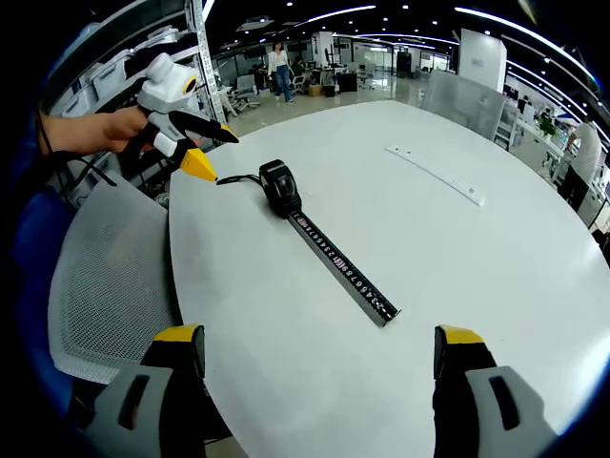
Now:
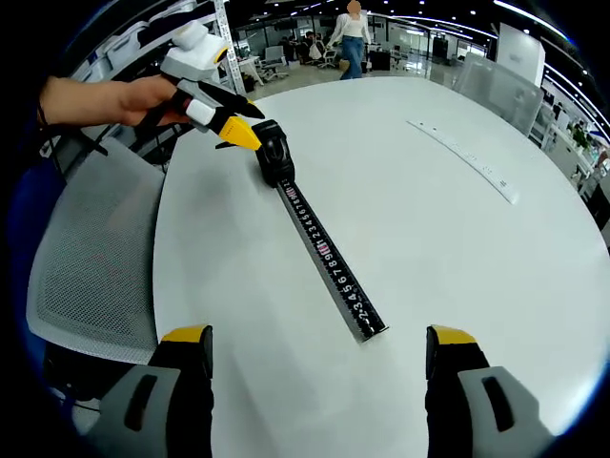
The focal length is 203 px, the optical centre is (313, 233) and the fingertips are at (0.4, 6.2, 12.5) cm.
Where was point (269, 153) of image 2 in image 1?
[282, 190]
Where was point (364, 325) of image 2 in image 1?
[382, 313]
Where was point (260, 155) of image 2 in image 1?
[271, 191]
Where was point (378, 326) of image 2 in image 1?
[393, 312]
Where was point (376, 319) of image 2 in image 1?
[390, 307]
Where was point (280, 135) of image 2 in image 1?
[288, 173]
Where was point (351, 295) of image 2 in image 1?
[368, 293]
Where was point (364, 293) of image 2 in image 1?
[377, 290]
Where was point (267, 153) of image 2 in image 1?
[280, 190]
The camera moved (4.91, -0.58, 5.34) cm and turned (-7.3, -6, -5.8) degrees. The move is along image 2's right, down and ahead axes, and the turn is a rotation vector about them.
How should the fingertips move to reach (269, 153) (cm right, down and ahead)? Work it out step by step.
Same point in image 1: (282, 190)
Lens distortion: small
With the camera's turn undone = (282, 190) rotated by (7.3, 6, 5.8) degrees = (309, 161)
Disparity in x = 309 - 269 = 40 px
Pixels from centre = 309 - 313 = -4 px
Depth = (focal length * move right - pixels from centre * move ahead) / disparity = (203 * 4.91 - (-4) * 5.34) / 40 = (996.73 - (-21.36)) / 40 = 1018.09 / 40 = 25.5 cm
Right of the camera ~ -6.0 cm
Down from the camera ~ -10.9 cm
From the fingertips = (right, down, depth) - fingertips = (-6.0, -10.9, 25.5) - (0.4, 6.2, 12.5) = (-6.4, -17.1, 13.0) cm
Between the fingers? no
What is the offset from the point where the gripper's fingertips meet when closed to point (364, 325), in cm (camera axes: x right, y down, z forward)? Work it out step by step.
Same point in image 1: (382, 313)
Lens distortion: too large to triangulate
Depth ~ 15.8 cm
Right of the camera ~ 4.4 cm
Down from the camera ~ 7.9 cm
From the fingertips = (right, down, depth) - fingertips = (4.4, 7.9, 15.8) - (0.4, 6.2, 12.5) = (4.0, 1.7, 3.3) cm
Between the fingers? no
